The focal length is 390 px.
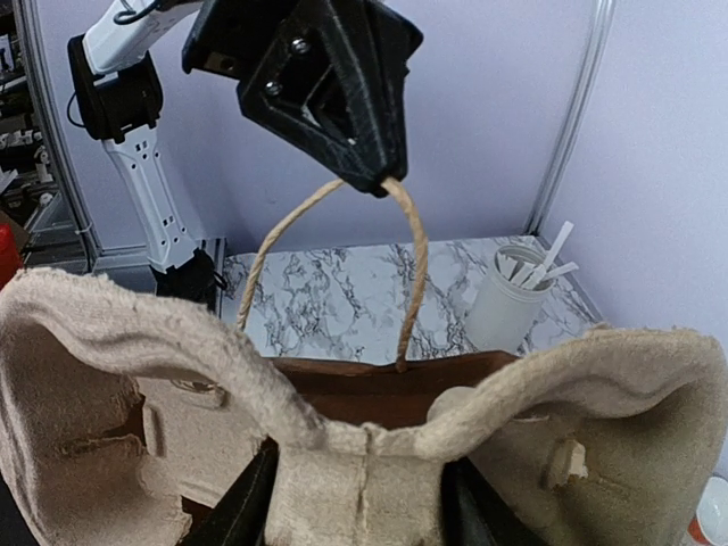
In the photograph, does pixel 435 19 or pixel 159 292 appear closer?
pixel 159 292

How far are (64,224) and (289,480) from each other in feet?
3.428

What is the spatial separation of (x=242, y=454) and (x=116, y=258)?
0.774 metres

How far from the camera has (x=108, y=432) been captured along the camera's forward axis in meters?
0.105

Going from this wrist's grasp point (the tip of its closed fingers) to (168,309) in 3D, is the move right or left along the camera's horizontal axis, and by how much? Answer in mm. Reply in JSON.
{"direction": "left", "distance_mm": 31}

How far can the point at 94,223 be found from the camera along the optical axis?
2.218ft

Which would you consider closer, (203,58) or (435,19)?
(203,58)

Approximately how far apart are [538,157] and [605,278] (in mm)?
308

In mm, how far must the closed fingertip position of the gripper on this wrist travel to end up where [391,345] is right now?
531

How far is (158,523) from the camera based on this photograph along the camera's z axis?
0.100 metres

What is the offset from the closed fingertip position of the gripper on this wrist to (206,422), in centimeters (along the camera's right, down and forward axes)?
(-4.3, -0.8, 0.7)

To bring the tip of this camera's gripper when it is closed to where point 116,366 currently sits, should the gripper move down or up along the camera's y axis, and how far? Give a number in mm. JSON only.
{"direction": "up", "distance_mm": 33}

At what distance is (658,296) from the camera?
562 millimetres

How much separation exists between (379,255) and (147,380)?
0.686m

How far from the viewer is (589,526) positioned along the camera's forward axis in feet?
0.315

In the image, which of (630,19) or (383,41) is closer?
(383,41)

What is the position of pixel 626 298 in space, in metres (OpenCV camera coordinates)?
(0.531, 0.056, 0.642)

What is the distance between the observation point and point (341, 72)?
11.8cm

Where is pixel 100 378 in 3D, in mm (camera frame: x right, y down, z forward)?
(-77, 33, 100)

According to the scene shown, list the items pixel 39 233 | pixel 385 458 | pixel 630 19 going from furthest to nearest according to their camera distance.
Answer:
pixel 39 233, pixel 630 19, pixel 385 458

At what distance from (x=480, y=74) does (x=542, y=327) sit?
483mm

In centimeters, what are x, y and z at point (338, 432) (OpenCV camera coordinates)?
(-0.3, 2.8, 6.3)

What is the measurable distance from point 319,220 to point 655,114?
0.688 m

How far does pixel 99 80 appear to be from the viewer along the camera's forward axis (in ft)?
1.098

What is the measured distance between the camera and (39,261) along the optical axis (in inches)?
27.64

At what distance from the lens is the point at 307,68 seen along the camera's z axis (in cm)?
13.5

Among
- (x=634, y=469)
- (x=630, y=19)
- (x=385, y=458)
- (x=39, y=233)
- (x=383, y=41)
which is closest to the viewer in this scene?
(x=385, y=458)
